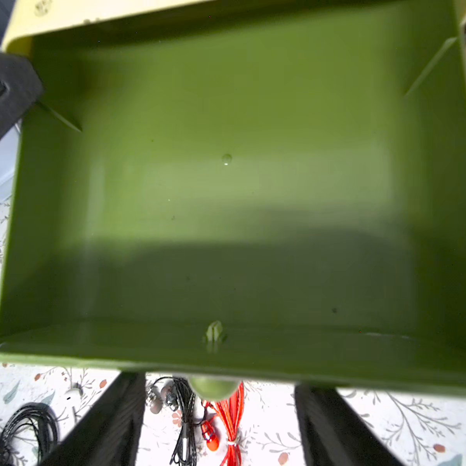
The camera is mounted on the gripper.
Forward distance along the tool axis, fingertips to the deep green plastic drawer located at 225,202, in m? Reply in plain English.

In the pointing direction, the distance still to close between the jaws and the deep green plastic drawer located at 225,202 is 0.069 metres.

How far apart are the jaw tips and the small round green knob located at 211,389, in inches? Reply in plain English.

From the end effector fingertips to the small round green knob located at 211,389 it is 0.4 inches.

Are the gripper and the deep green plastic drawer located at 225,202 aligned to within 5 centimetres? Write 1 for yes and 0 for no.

1

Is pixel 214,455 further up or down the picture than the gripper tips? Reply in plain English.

Pixel 214,455 is further down in the picture.

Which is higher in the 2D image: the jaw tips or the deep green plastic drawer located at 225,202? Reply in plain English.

The deep green plastic drawer located at 225,202 is higher in the 2D image.

